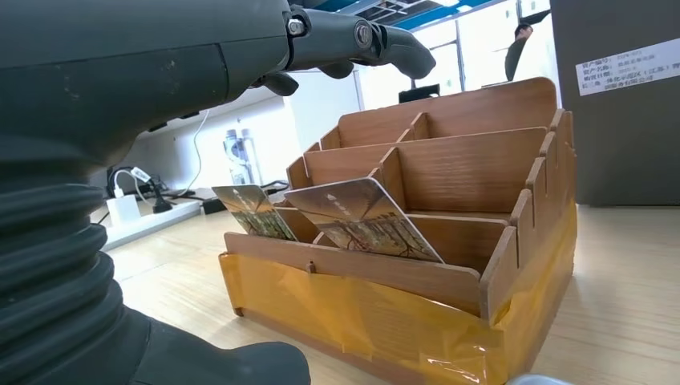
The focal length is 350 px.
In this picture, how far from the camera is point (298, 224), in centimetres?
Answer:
21.3
